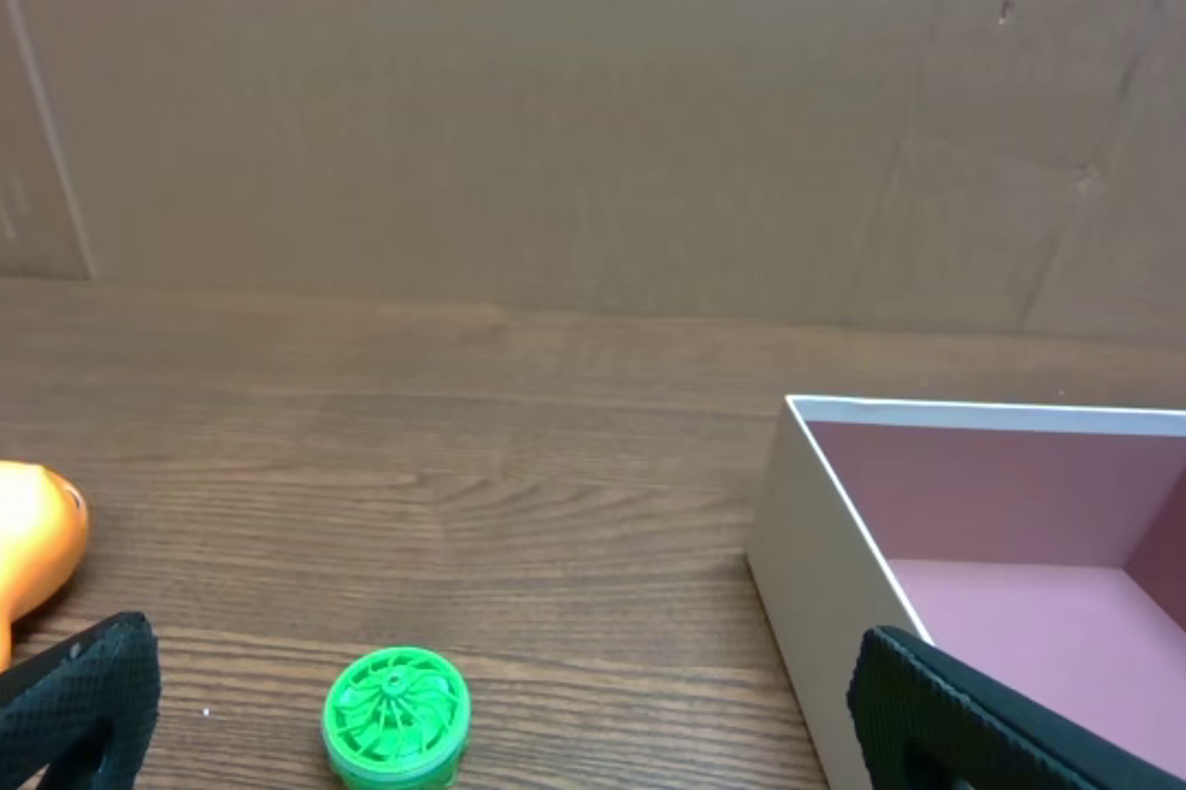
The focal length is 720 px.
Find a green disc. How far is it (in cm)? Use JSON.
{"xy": [398, 712], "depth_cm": 24.3}
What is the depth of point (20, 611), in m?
0.28
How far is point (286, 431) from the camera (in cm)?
43.6
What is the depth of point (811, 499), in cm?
27.8
